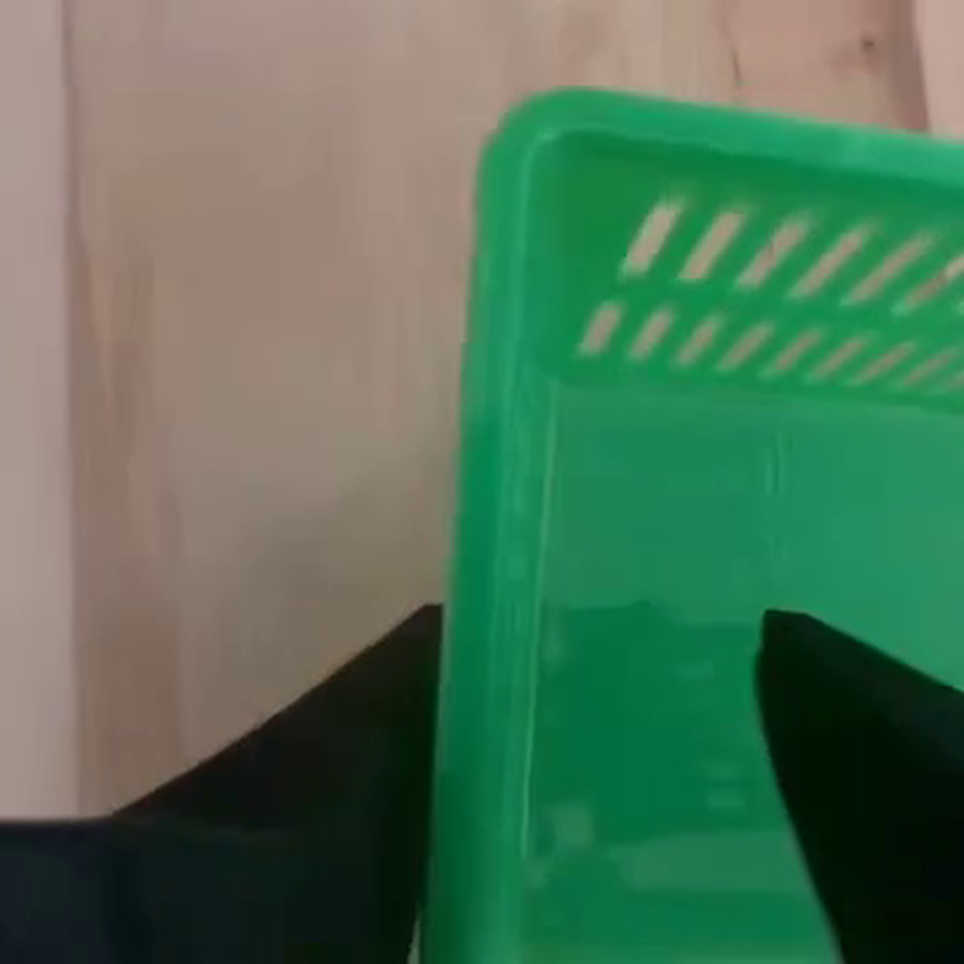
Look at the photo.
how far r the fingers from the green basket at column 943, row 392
about 65 millimeters
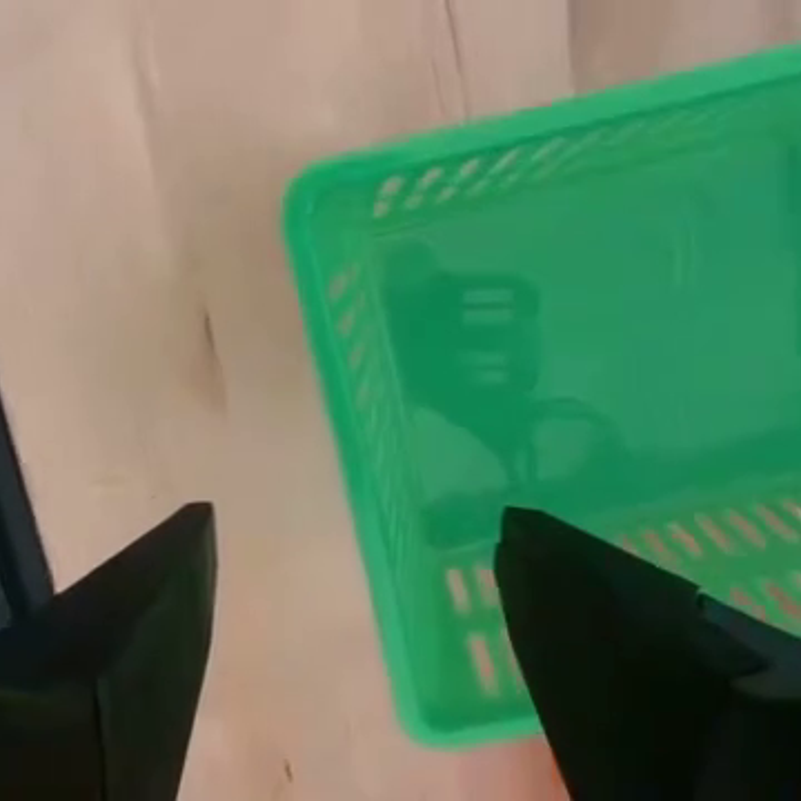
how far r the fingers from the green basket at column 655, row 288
about 109 millimeters
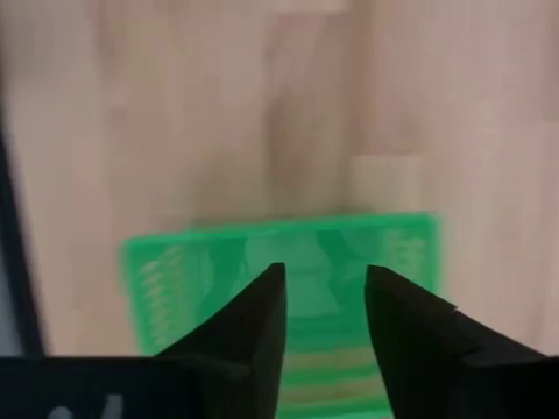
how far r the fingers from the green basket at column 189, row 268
about 150 millimeters
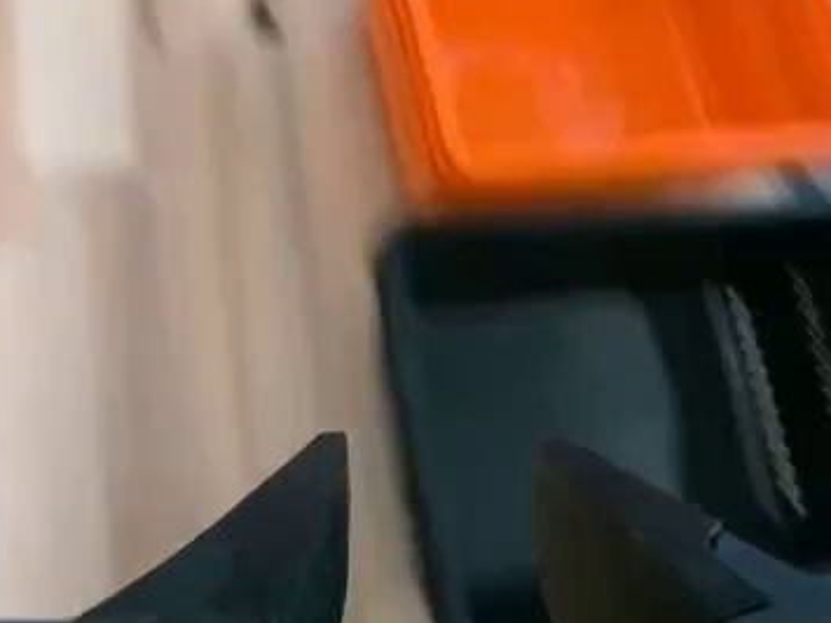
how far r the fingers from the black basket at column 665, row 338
about 192 millimeters
